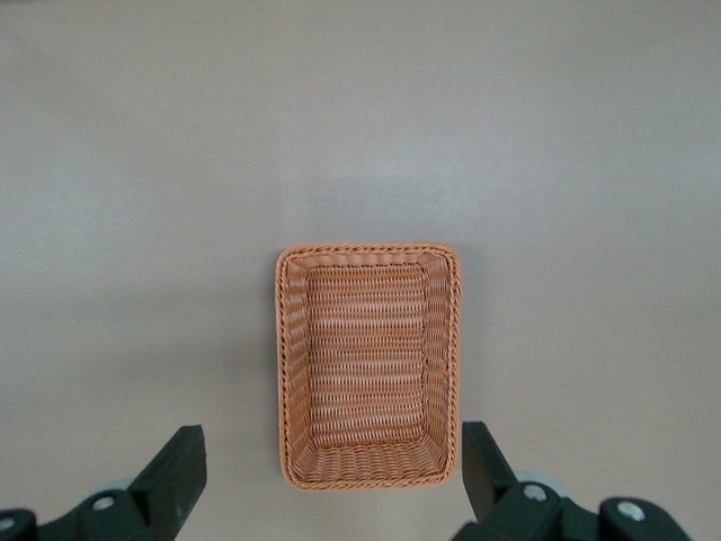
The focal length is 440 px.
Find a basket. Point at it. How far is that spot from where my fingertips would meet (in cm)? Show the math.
Where the fingertips would meet: at (334, 431), depth ≈ 16.4 cm
Basket: at (368, 312), depth ≈ 63.1 cm
Forward = object depth − fingertip depth = 63.1 − 16.4 = 46.7 cm
Right of the fingertips ≈ 1.9 cm
Down from the fingertips ≈ -0.1 cm
Distance = √(forward² + right² + down²) = √(46.7² + 1.9² + (-0.1)²) = 46.7 cm
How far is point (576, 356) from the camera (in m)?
0.651
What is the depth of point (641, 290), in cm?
64.4
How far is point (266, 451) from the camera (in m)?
0.648
